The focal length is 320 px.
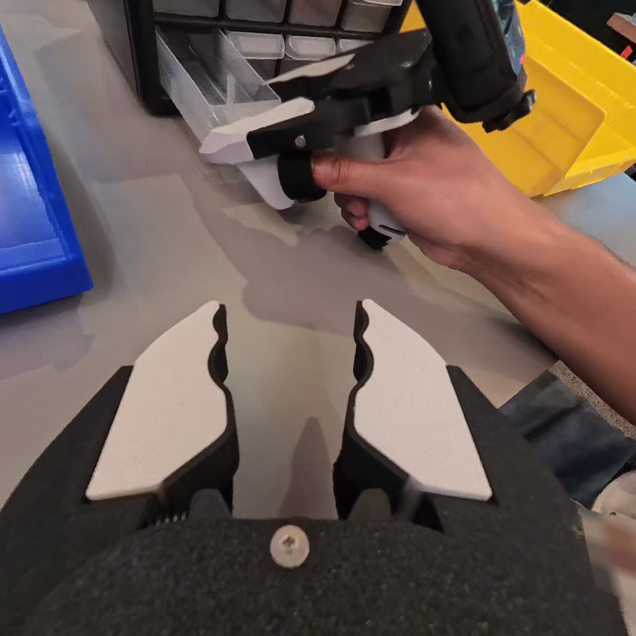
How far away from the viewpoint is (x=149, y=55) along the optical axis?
0.23 m

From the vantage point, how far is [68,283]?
0.14m

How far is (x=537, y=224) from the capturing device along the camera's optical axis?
0.650 feet

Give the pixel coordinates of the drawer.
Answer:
[211,88]

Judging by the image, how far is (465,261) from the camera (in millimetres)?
230

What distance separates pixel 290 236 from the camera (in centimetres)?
25.2

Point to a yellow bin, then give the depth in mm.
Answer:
[570, 113], 315 mm

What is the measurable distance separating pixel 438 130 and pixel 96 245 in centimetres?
22.1

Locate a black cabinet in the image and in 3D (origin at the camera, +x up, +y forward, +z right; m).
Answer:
[129, 31], at (0.207, 0.224, -0.137)

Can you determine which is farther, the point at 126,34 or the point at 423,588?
the point at 126,34

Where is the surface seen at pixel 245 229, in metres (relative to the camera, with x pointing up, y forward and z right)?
(0.067, 0.240, -0.057)

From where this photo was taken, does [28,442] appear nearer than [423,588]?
No

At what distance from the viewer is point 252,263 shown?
226 mm

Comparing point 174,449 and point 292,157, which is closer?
point 174,449

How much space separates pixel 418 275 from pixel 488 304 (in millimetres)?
65

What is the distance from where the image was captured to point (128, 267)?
194 mm

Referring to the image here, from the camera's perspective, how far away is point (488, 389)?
23.4cm

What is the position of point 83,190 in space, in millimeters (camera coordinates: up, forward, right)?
(90, 213, -166)

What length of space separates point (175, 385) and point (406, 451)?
0.06 metres

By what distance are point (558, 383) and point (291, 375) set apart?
0.34 metres
